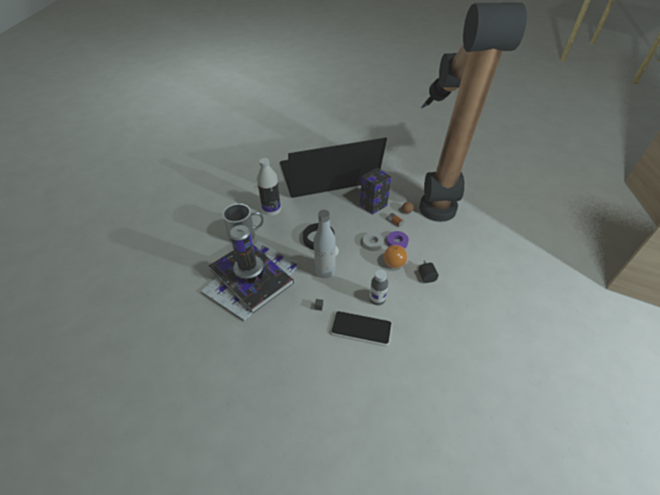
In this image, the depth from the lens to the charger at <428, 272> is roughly 111.9 centimetres.
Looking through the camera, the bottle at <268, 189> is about 126.4 centimetres away.
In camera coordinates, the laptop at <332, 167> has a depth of 133.0 centimetres.
